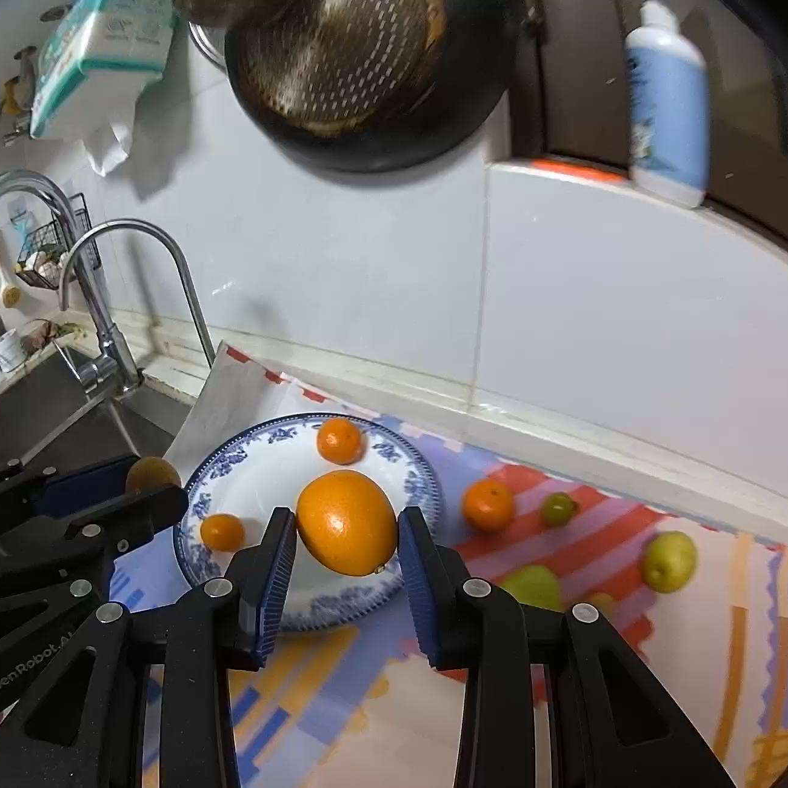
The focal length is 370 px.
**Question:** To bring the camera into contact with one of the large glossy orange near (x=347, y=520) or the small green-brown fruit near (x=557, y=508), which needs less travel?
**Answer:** the large glossy orange

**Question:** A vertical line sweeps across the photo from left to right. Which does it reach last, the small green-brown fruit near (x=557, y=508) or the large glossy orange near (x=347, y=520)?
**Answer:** the small green-brown fruit

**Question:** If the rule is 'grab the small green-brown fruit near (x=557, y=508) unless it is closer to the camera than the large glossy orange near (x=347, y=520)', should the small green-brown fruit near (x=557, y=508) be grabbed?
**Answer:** yes

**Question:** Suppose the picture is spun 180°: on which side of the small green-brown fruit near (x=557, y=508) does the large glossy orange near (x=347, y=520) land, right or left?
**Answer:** right

